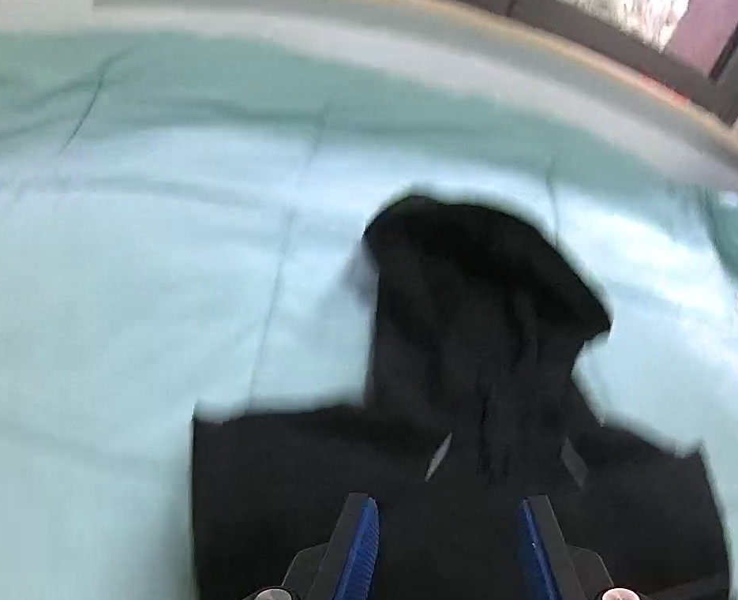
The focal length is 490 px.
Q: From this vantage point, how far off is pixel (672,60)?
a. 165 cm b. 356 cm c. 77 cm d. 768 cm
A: c
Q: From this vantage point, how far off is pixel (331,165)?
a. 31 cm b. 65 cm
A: b
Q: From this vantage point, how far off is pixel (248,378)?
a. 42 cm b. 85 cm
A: a
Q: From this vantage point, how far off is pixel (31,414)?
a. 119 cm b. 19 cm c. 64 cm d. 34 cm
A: d
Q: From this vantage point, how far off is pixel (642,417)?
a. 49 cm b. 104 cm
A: a
